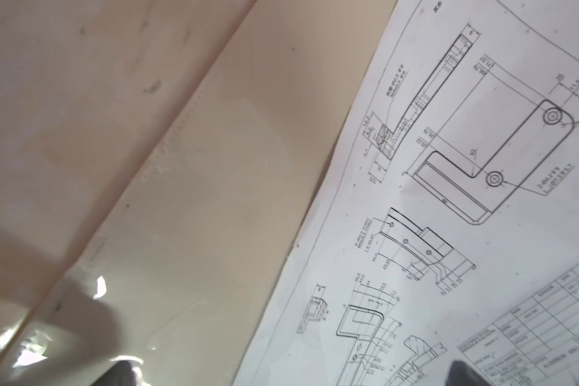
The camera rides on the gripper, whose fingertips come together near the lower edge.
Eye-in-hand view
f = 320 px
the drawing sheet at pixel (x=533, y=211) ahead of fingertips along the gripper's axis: 8 cm
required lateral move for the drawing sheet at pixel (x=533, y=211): Right
